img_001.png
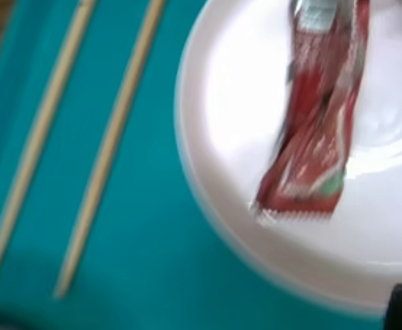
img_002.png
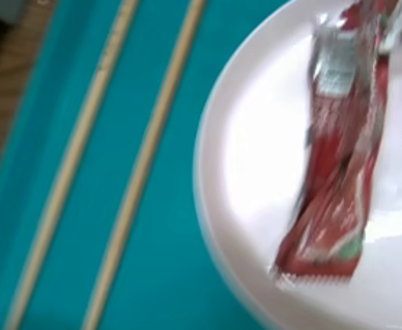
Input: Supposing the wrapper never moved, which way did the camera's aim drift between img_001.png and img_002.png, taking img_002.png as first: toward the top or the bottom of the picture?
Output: the bottom
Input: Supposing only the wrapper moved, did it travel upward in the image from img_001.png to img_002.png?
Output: no
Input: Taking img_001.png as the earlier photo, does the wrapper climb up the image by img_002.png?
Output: no
